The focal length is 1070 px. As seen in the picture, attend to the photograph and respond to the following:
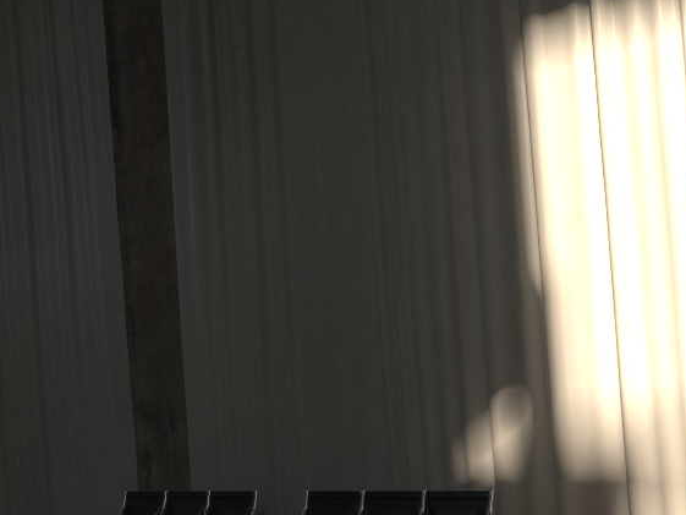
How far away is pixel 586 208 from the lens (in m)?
8.35

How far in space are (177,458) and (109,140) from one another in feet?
11.8

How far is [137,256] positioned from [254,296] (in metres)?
2.07

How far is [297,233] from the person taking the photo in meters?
10.2

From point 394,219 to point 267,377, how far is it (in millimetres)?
2074

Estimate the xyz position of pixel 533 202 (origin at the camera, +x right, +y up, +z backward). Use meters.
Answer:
(1.50, 0.42, -8.72)

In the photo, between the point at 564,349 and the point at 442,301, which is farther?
the point at 442,301

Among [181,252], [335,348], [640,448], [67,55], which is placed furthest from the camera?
[67,55]

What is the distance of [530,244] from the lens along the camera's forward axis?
8687mm

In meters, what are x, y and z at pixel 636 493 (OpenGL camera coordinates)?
(2.14, -1.73, -7.86)

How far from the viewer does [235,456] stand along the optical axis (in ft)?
34.3

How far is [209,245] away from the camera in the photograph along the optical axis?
10.9 metres

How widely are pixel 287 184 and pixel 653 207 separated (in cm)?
359

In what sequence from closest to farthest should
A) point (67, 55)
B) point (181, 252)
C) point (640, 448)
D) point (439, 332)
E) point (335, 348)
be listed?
point (640, 448) → point (439, 332) → point (335, 348) → point (181, 252) → point (67, 55)

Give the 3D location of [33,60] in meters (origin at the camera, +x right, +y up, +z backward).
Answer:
(-3.67, 2.32, -12.90)

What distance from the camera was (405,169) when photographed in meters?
9.40

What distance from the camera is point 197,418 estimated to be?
35.7ft

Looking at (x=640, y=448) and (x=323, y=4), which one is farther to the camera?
(x=323, y=4)

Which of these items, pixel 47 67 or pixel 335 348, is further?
pixel 47 67

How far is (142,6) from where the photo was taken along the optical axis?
11966mm

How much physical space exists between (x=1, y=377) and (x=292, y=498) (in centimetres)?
497

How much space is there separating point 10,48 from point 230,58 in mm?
3821

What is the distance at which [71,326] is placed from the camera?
1216 cm
